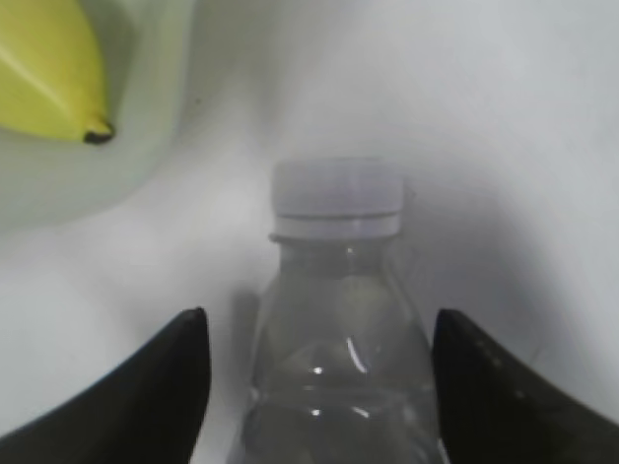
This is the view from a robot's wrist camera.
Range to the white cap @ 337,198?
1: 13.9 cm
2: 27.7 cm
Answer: 1
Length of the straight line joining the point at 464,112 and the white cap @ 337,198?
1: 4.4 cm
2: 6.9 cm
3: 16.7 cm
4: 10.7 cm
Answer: 1
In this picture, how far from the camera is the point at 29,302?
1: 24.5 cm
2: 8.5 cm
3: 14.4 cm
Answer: 3
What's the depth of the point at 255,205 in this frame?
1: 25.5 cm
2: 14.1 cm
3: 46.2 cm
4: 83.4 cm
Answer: 2
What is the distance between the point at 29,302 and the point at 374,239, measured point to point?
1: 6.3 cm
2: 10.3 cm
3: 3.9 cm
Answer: 2
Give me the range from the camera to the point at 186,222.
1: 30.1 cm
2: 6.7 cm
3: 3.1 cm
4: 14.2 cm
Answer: 4
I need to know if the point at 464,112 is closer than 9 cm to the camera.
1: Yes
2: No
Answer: 2
